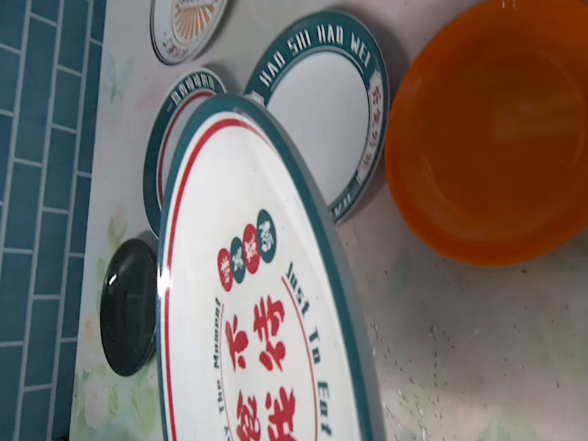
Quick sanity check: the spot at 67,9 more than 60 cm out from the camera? Yes
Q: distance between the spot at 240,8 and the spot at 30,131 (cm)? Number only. 44.2
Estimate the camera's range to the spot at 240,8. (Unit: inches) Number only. 19.3
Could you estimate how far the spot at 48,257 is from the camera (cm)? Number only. 75.5
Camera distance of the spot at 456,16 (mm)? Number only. 284
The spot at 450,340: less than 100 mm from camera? No
